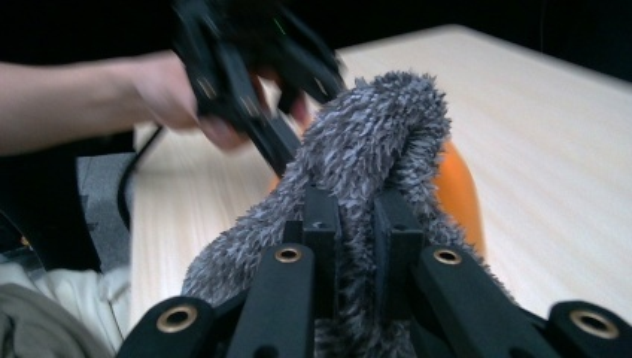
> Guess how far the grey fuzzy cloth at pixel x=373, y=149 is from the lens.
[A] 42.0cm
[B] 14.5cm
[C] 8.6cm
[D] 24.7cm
[C]
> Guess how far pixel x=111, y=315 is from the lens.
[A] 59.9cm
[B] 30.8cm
[B]
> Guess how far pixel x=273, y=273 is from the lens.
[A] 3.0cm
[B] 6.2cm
[B]
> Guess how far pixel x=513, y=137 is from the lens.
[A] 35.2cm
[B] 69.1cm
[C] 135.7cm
[A]
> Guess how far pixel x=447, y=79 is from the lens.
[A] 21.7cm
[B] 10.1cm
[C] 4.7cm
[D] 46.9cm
[D]
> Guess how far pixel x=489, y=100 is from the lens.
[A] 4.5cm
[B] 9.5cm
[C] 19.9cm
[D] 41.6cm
[D]
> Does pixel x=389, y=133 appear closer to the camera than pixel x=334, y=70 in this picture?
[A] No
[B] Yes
[B]
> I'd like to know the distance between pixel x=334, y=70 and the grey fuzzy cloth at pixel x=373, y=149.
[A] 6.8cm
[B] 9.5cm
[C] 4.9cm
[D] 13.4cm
[D]
